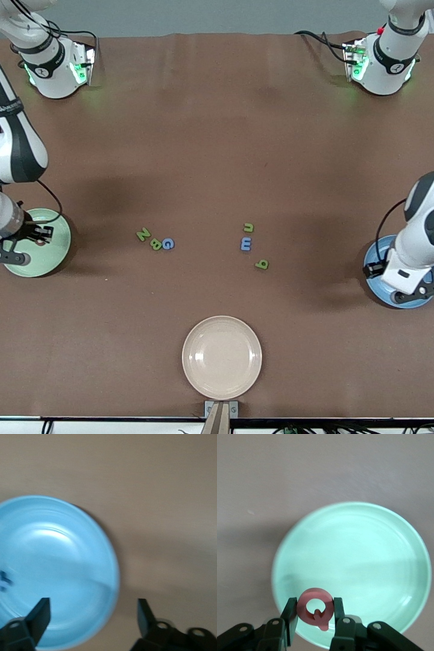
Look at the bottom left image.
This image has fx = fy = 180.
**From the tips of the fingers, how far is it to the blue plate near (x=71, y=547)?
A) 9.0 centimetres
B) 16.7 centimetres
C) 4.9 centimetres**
A) 9.0 centimetres

